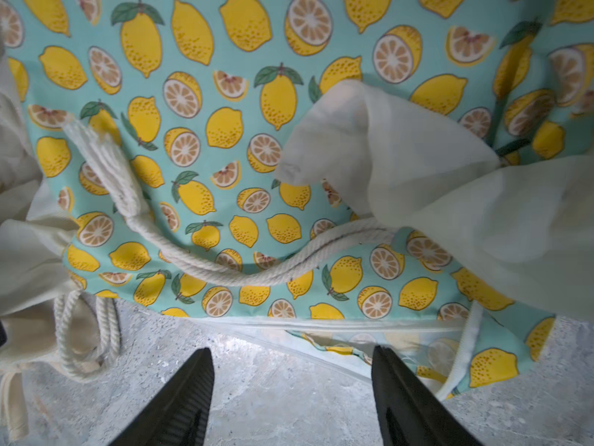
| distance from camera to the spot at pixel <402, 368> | 85 millimeters |
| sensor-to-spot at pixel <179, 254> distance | 161 millimeters |
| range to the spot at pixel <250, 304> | 173 millimeters |
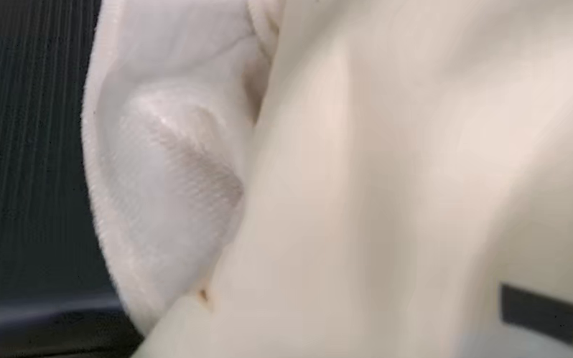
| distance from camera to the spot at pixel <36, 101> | 169 millimeters |
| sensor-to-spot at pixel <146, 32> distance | 157 millimeters |
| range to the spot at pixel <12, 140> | 161 millimeters |
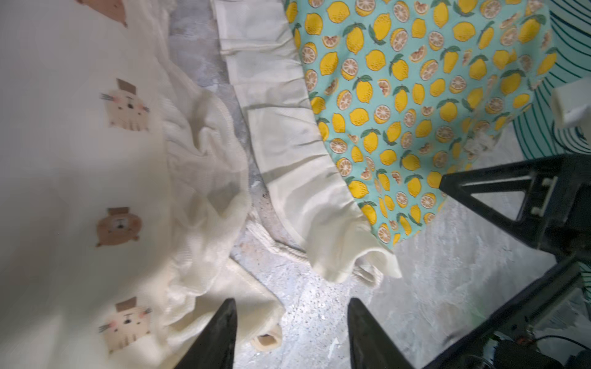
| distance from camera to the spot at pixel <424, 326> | 285 millimeters |
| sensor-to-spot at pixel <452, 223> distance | 322 millimeters |
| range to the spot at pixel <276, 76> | 242 millimeters |
